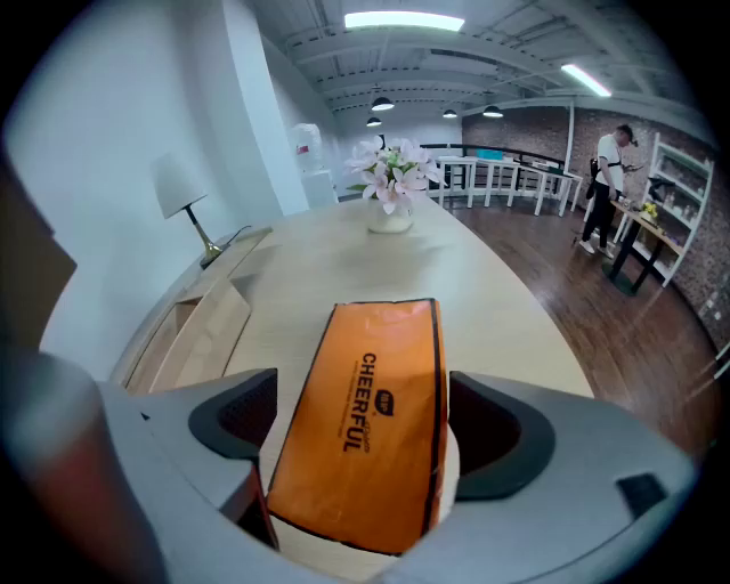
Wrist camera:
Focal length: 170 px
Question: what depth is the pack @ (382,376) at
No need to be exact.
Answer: Roughly 4 inches from the viewpoint.

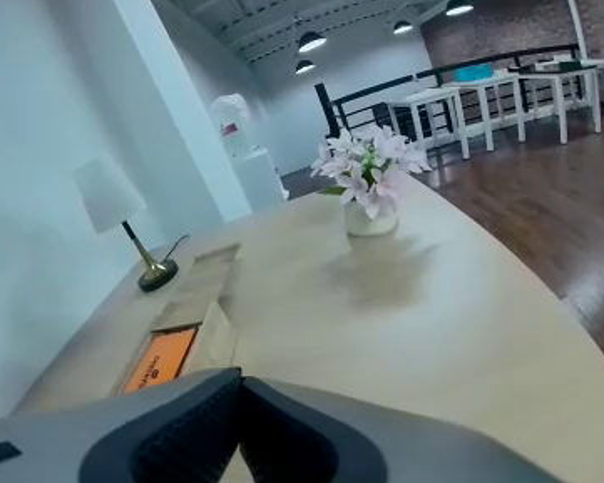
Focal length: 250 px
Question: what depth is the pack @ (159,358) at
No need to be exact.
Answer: Roughly 10 inches from the viewpoint.

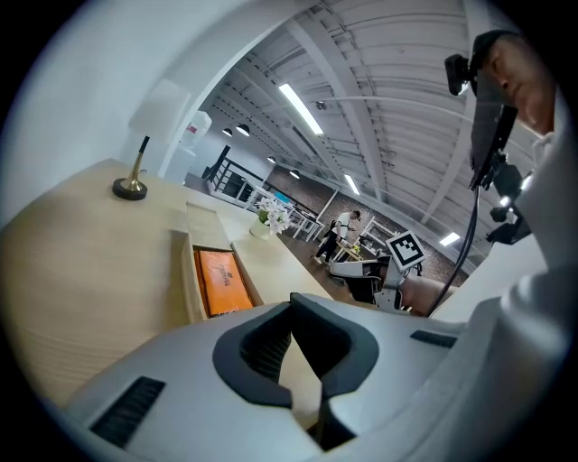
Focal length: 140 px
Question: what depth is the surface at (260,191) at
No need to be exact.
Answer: Roughly 114 inches from the viewpoint.

